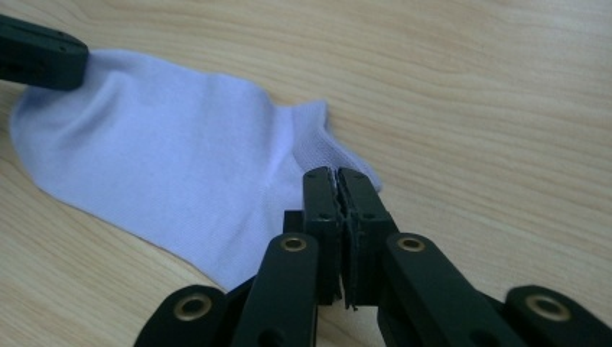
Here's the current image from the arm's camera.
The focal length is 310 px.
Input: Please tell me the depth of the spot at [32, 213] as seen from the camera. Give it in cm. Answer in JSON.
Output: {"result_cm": 13.7}
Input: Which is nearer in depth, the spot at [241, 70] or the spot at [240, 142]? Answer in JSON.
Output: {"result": "spot at [240, 142]"}
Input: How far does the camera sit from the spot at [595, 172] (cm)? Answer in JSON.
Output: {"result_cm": 13.2}
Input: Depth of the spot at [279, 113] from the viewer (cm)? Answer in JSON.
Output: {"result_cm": 15.4}
